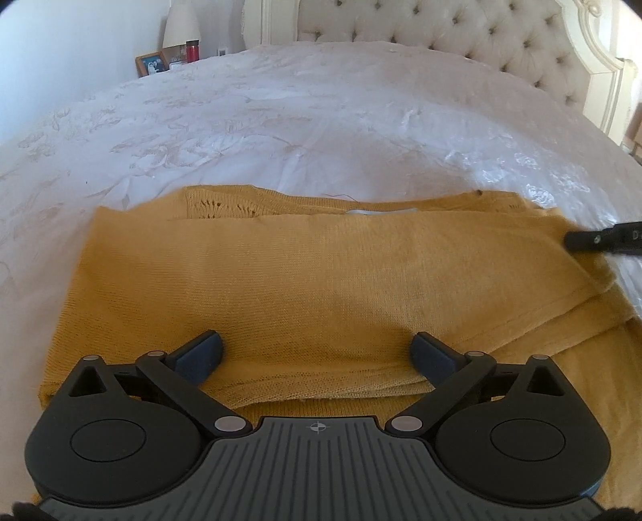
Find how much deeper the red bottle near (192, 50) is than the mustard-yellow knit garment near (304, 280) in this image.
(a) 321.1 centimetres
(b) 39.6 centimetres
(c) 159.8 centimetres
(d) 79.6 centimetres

(d) 79.6 centimetres

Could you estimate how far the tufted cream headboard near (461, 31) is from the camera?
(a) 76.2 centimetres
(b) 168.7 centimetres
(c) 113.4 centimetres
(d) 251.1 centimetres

(a) 76.2 centimetres

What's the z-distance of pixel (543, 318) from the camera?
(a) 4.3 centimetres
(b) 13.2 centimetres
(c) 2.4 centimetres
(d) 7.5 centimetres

(b) 13.2 centimetres

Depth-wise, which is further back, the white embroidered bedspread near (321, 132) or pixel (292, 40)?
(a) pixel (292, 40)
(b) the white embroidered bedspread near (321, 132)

(a) pixel (292, 40)

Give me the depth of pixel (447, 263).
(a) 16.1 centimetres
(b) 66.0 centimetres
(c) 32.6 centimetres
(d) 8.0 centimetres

(a) 16.1 centimetres

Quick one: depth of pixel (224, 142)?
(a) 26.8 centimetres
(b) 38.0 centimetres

(a) 26.8 centimetres

